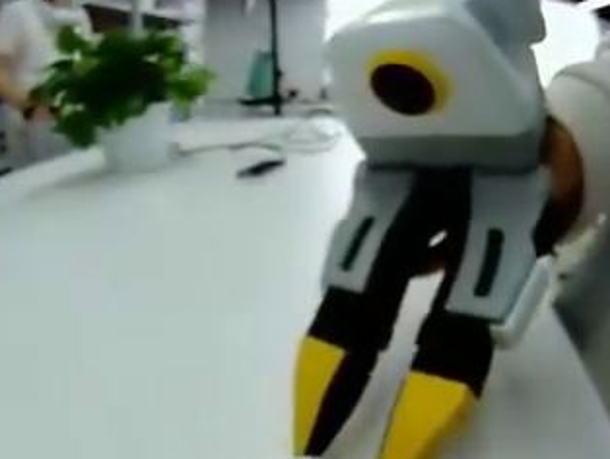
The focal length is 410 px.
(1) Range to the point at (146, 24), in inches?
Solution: Along the camera's viewing axis, the point at (146, 24) is 136.6 in out.
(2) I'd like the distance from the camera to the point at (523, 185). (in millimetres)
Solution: The point at (523, 185) is at a depth of 138 mm.
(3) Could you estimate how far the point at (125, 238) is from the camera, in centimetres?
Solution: The estimated depth of the point at (125, 238) from the camera is 39.6 cm.
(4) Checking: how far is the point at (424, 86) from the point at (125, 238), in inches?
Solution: The distance from the point at (424, 86) to the point at (125, 238) is 13.8 in.
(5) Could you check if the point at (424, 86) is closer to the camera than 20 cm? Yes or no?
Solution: Yes.
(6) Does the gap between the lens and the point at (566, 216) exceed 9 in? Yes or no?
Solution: No.
